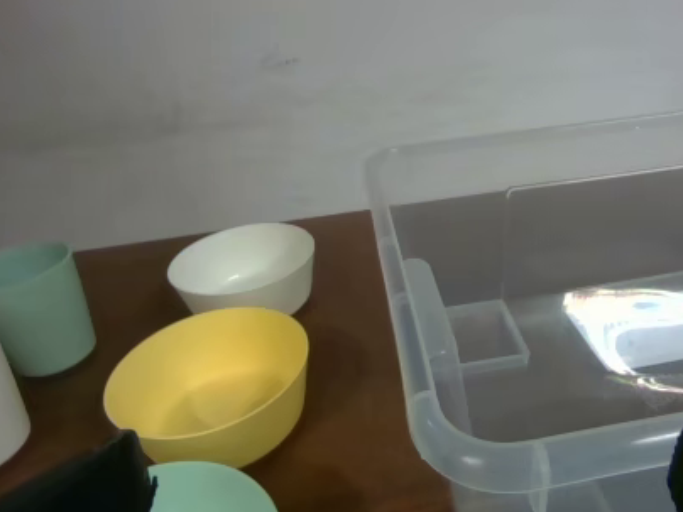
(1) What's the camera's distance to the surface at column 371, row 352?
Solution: The surface at column 371, row 352 sits about 15.8 inches away.
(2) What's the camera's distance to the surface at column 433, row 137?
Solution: The surface at column 433, row 137 sits about 23.9 inches away.
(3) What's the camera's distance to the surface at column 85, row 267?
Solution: The surface at column 85, row 267 sits about 24.3 inches away.
